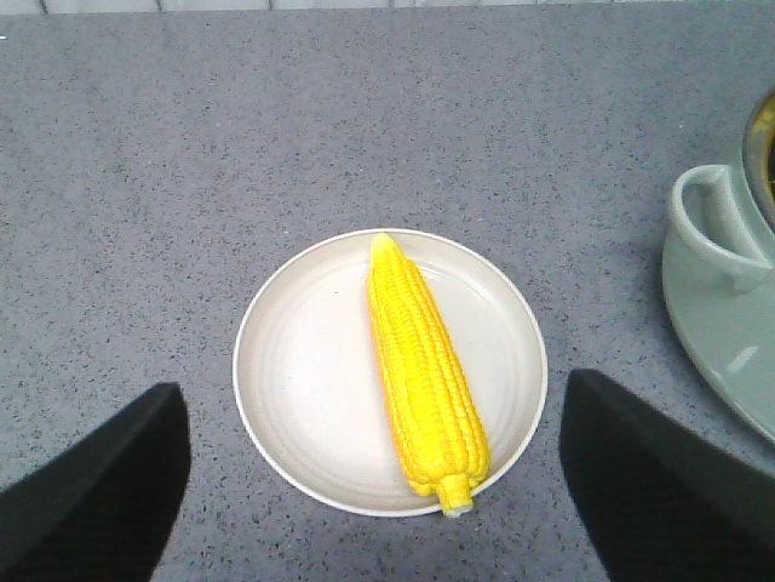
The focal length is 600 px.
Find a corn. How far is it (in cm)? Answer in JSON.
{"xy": [437, 429], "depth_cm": 31.9}
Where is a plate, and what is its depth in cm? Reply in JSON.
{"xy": [308, 391], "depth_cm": 38.2}
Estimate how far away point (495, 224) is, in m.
0.470
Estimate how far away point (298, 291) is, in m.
0.417
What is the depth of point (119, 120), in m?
0.547
